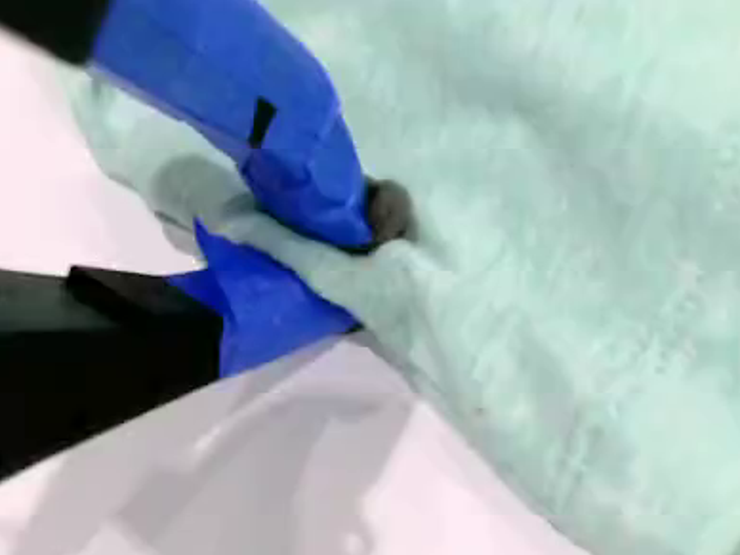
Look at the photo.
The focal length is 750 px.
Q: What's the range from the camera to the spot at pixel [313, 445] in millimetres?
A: 110 millimeters.
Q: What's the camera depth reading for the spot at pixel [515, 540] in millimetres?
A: Roughly 92 millimeters.
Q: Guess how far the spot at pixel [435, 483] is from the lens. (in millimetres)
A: Looks like 99 millimeters.
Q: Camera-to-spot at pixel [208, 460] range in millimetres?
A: The depth is 117 millimeters.
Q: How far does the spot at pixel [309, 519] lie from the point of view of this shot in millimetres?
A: Approximately 105 millimeters.
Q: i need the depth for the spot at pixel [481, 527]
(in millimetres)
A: Somewhere near 95 millimeters.
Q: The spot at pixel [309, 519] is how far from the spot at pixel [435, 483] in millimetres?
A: Estimated: 19 millimeters.
